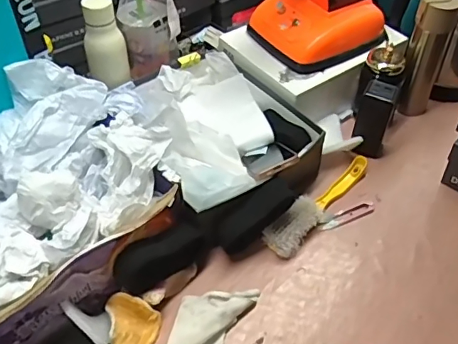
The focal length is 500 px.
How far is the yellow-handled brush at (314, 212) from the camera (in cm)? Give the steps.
Opposite edges: (262, 239), (367, 164)
Real size across the view ≈ 20.6 cm
Size in pixels = √((367 - 262)² + (239 - 164)²) = 129 px
Depth = focal length × real size / size in pixels = 500 × 20.6 / 129 = 79.8 cm
